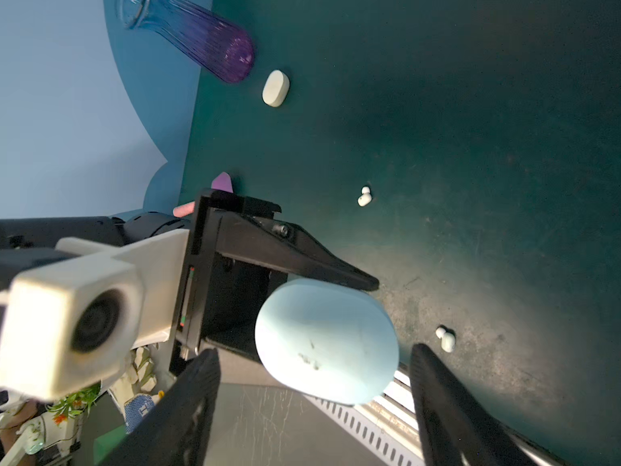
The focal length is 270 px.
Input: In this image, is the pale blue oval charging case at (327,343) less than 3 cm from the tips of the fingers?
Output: Yes
